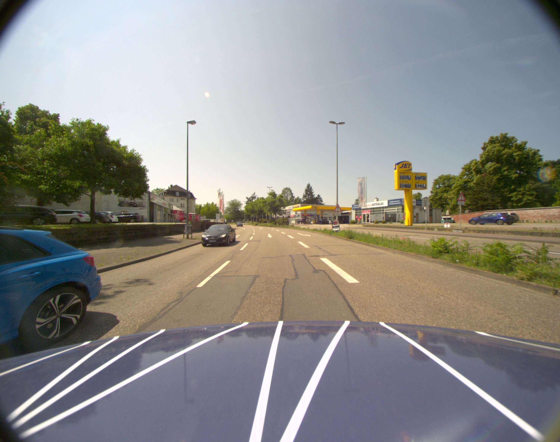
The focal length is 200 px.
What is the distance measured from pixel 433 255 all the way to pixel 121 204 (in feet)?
135

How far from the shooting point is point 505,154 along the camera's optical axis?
3938 cm

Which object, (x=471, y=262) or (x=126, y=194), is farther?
(x=126, y=194)

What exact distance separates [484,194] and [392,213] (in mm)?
16481

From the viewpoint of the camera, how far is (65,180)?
1470 centimetres

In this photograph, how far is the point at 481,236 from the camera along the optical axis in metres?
14.3

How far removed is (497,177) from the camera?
3981 cm

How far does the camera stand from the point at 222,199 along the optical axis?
44347 millimetres

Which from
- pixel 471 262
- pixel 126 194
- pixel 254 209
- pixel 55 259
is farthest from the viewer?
pixel 254 209

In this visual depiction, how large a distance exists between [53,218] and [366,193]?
3568 cm

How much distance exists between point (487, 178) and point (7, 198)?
59687 millimetres

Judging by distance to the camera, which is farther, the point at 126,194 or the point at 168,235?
the point at 168,235

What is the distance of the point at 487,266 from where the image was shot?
514 centimetres

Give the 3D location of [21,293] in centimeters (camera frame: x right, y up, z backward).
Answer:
(-298, -80, -226)

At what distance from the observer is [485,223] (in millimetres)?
24419

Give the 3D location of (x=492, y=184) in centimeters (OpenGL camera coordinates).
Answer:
(3940, 715, -3661)

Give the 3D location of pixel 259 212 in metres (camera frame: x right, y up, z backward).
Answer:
(-7.16, 3.57, -66.25)

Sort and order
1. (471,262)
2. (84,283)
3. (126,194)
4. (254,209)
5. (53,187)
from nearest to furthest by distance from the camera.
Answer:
1. (84,283)
2. (471,262)
3. (53,187)
4. (126,194)
5. (254,209)

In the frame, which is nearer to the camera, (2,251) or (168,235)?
(2,251)

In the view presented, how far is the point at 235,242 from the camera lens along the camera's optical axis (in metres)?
15.3

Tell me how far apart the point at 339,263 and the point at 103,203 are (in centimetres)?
3969

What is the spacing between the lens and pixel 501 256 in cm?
489

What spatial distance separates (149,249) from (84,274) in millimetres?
9544
